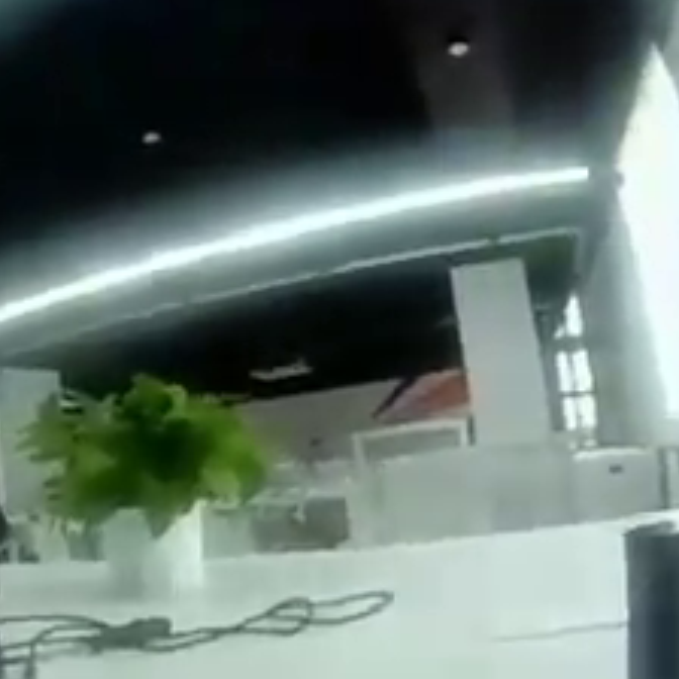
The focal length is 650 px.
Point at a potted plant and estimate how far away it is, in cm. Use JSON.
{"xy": [150, 453], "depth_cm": 84.6}
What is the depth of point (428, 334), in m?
5.010
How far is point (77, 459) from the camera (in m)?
0.839
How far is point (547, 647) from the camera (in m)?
0.447
